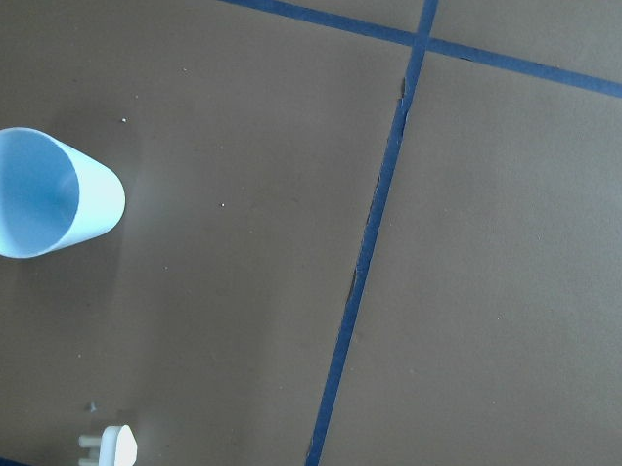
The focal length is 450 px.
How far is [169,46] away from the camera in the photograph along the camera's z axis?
0.34 metres

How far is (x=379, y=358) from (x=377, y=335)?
0.057ft

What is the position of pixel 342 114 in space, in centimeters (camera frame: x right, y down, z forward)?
(2.4, -8.9, 34.0)

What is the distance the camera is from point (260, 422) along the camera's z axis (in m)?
0.35

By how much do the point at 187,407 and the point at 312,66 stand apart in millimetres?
278

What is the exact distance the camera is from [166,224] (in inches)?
13.65

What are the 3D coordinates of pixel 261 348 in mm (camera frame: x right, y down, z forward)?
(-38, 88, 347)

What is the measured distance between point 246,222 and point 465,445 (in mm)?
238

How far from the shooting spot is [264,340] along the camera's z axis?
0.35 metres

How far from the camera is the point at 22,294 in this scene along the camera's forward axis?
0.35 metres

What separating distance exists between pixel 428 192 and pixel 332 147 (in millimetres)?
81

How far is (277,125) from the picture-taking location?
34.2 cm

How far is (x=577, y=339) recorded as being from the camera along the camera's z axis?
339mm

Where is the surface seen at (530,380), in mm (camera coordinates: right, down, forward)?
(165, 111, 340)

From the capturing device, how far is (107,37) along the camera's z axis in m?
0.34

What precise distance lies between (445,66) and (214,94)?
17.5cm

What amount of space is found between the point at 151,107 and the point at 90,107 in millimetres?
47

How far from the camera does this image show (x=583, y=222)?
336 mm
